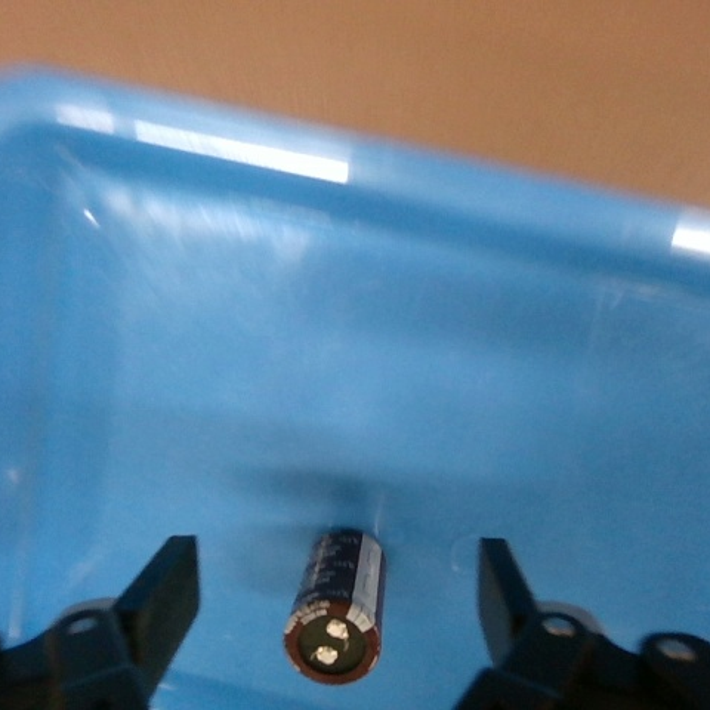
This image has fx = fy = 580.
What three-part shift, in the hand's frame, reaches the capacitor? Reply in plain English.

I can touch the capacitor with my fingertips by moving 0.1 cm to the left, 1.0 cm down and 0.7 cm forward.

